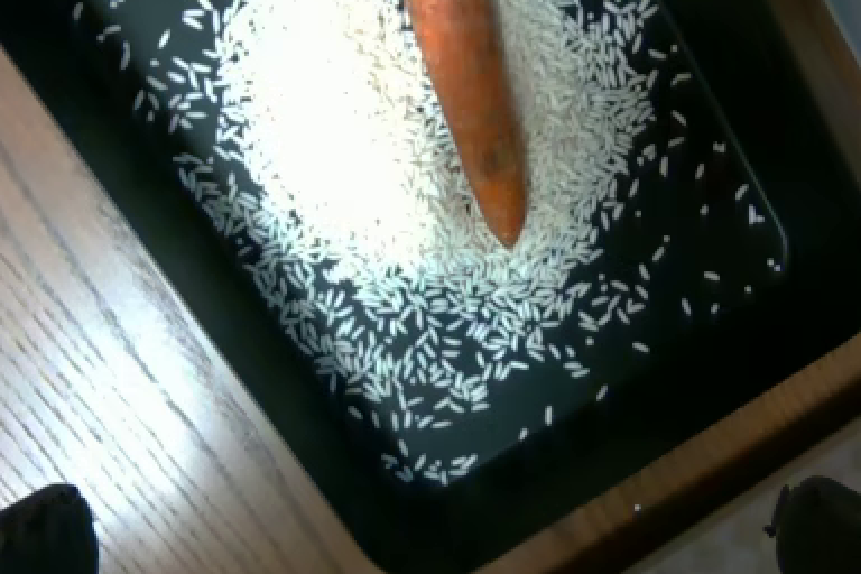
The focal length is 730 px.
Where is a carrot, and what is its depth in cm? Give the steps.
Pixel: (460, 41)
Edge pixels: (423, 57), (499, 39)
Size in the image = sqrt((499 - 423)^2 + (57 - 39)^2) = 78 px
Physical size: about 2.4 cm
Depth = focal length * physical size / size in the image = 730 * 2.4 / 78 = 22.5 cm
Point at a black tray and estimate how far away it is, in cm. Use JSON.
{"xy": [628, 424], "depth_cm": 25.1}
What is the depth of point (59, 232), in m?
0.241
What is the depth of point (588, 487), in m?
0.232
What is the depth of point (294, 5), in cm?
23.2
